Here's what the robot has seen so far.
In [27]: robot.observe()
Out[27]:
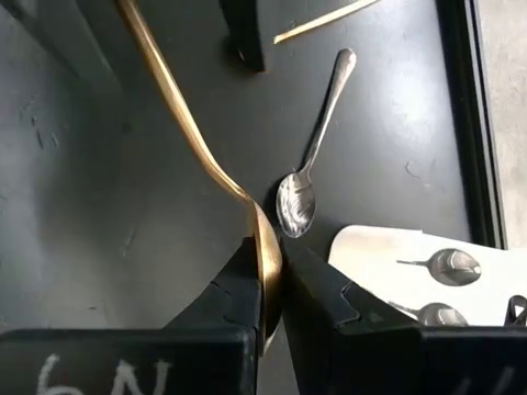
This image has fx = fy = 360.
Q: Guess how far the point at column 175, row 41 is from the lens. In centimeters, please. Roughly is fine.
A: 26 centimetres
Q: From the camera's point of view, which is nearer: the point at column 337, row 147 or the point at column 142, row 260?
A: The point at column 142, row 260
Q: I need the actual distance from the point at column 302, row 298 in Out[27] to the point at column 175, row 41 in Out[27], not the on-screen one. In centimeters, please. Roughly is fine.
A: 24 centimetres
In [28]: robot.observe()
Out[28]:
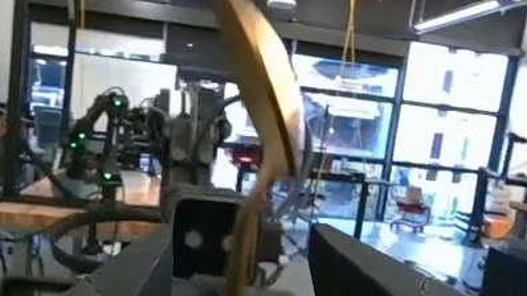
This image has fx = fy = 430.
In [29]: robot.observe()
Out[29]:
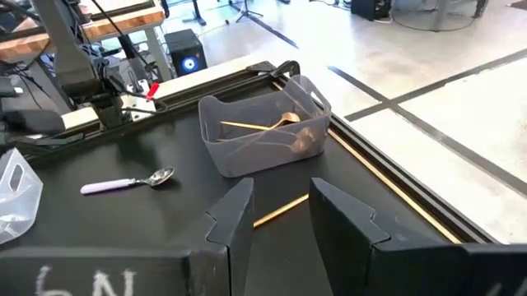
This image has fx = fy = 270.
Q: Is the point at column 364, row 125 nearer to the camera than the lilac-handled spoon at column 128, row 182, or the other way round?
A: The lilac-handled spoon at column 128, row 182
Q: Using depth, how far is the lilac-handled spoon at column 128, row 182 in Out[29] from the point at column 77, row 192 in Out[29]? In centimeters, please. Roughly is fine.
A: 10 centimetres
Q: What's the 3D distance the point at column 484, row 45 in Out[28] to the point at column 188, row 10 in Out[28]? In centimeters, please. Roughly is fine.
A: 327 centimetres
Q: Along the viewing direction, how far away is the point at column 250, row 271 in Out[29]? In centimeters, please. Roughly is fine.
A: 32 centimetres
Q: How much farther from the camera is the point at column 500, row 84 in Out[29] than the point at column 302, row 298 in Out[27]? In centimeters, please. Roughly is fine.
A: 175 centimetres
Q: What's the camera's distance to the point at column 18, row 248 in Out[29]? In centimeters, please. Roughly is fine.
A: 38 centimetres
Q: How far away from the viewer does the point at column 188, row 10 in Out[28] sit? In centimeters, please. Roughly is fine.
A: 464 centimetres
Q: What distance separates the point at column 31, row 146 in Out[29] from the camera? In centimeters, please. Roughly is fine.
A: 50 centimetres
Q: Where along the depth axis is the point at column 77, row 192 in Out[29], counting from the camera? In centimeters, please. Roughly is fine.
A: 45 centimetres
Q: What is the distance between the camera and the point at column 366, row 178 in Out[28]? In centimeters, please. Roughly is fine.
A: 495 centimetres
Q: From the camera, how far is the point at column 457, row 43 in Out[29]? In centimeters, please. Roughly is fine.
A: 236 centimetres
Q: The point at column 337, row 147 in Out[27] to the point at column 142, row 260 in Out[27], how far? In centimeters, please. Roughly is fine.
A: 19 centimetres
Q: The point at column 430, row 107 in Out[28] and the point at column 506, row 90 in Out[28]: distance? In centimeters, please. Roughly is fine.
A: 85 centimetres
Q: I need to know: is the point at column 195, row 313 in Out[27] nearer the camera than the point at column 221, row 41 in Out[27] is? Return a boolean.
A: True
